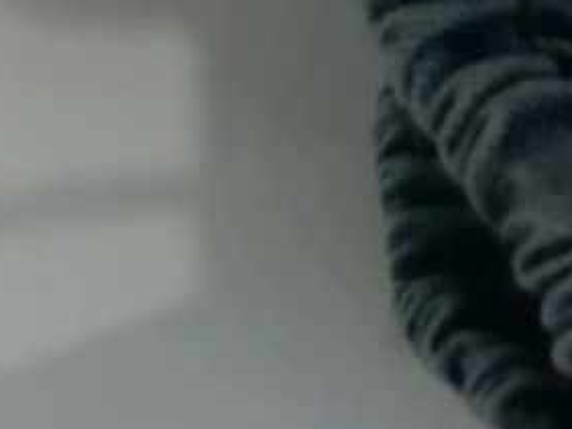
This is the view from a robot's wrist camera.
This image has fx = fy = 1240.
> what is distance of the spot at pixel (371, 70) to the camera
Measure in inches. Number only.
10.7
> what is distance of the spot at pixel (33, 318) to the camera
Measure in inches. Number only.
10.6
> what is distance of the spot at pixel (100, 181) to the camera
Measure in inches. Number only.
10.6
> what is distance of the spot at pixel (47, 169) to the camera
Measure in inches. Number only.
10.5
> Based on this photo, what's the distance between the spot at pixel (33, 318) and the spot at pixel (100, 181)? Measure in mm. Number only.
33
